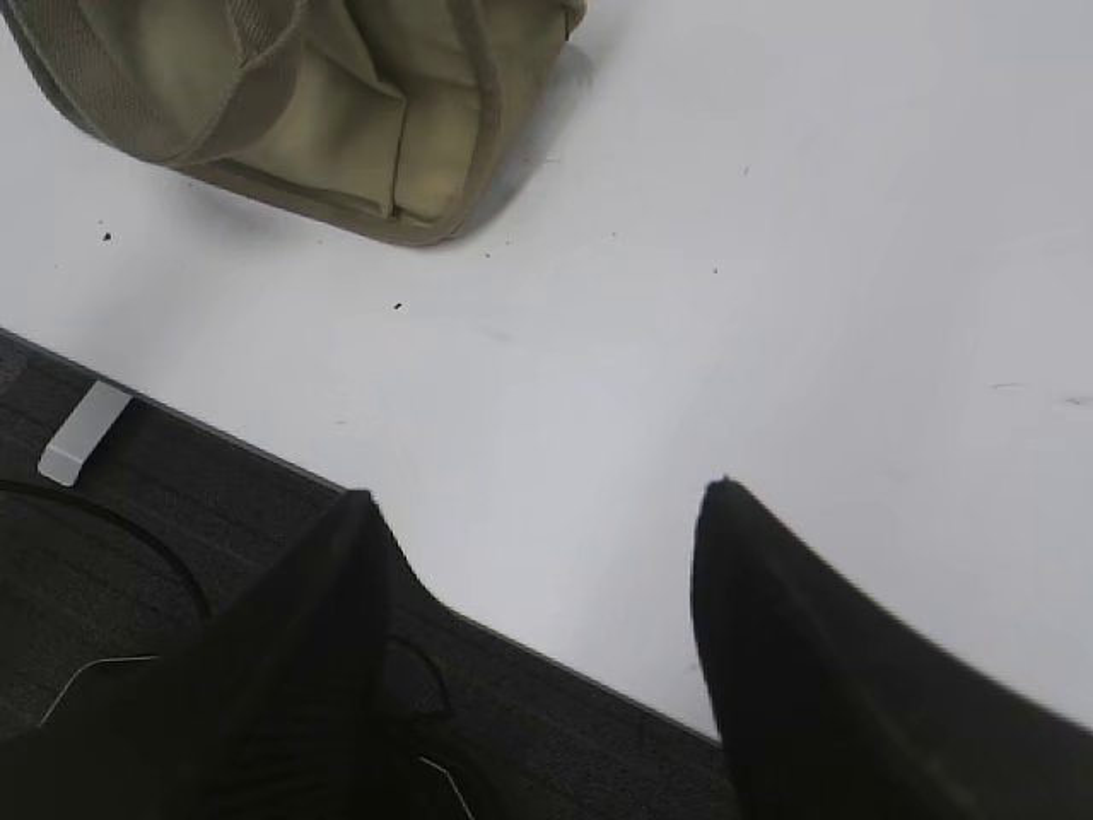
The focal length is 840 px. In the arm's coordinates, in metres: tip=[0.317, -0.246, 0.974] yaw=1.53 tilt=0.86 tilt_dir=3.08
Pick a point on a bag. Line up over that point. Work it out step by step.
Bag: pixel (366, 118)
Going straight down, the gripper lands at: (516, 747)
Error right in the picture ≈ -0.071 m
Error up in the picture ≈ 0.245 m
Picture right, in the arm's axes = (cos(yaw), sin(yaw)) = (cos(1.53), sin(1.53)) = (0.041, 0.999)
Picture up, in the arm's axes = (-sin(yaw), cos(yaw)) = (-0.999, 0.041)
Move = error right * picture right + error up * picture up = -0.071 * (0.041, 0.999) + 0.245 * (-0.999, 0.041) = (-0.248, -0.061) m
Target = tip + move = (0.317, -0.246) + (-0.248, -0.061) = (0.069, -0.307) m
Distance to move = sqrt((-0.248)^2 + (-0.061)^2) = 0.255 m
Already lined up (within 0.02 m)? 0.255 >= 0.02, so no
